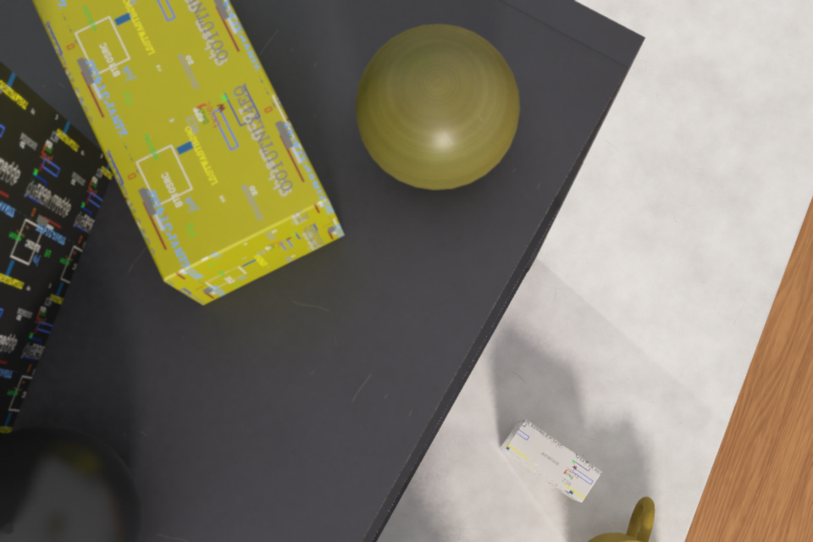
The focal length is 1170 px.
Point (616,286) or the ball at (437,107): which one is nearer the camera? The ball at (437,107).
What depth does the camera see point (105,175) at, in centimetres? 49.8 centimetres.
In this picture, how far from the camera is the box at (550,460), in centimetres? 97.7 centimetres.
In this picture, how far from the camera is point (576,499), in centimetres? 98.1 centimetres.
Determine whether point (542,445) is located at a distance greater than 40 centimetres from the camera. Yes.
Which is the closer of the two, point (506,483) or point (201,276)? Point (201,276).
